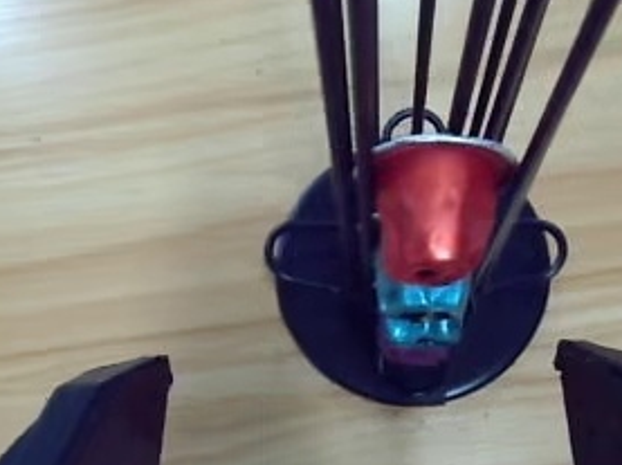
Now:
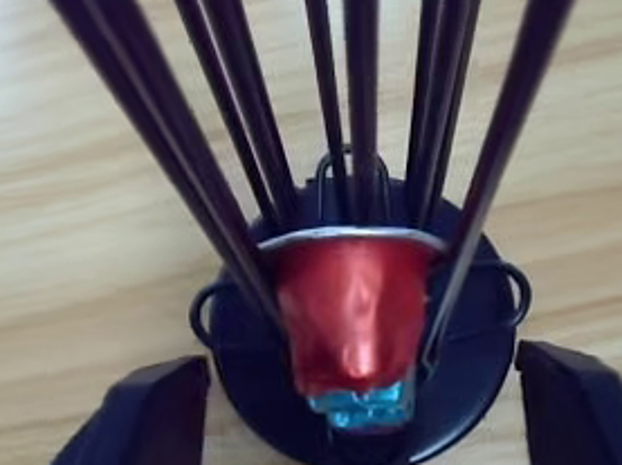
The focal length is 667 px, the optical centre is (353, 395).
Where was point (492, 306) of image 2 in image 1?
[529, 261]
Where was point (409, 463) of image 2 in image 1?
[445, 398]
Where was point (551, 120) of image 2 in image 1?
[594, 102]
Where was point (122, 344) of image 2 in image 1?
[196, 276]
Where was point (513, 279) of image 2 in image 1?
[550, 236]
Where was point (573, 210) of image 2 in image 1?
[609, 184]
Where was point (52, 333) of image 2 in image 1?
[134, 262]
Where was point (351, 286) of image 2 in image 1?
[442, 184]
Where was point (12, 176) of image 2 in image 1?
[107, 121]
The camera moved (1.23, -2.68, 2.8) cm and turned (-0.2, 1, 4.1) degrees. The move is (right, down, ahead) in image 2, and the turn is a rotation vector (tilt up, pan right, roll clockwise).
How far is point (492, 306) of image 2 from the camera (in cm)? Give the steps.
Same point in image 1: (529, 261)
Lens distortion: small
Corrected for the turn = (529, 261) rotated by (0.2, -1, -4.1) degrees = (507, 247)
Disparity in y = 247 - 306 = -59 px
Pixels from centre = 247 - 395 = -148 px
Depth = (focal length * move down - pixels from centre * move ahead) / disparity = (667 * (-2.68) - (-148) * 2.8) / (-59) = (-1787.56 - (-414.4)) / (-59) = -1373.16 / (-59) = 23.3 cm
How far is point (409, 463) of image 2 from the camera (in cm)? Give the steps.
Same point in image 1: (445, 398)
Lens distortion: small
Corrected for the turn = (445, 398) rotated by (0.2, -1, -4.1) degrees = (433, 390)
Disparity in y = 390 - 463 = -73 px
Pixels from centre = 390 - 395 = -5 px
Depth = (focal length * move down - pixels from centre * move ahead) / disparity = (667 * (-2.68) - (-5) * 2.8) / (-73) = (-1787.56 - (-14)) / (-73) = -1773.56 / (-73) = 24.3 cm
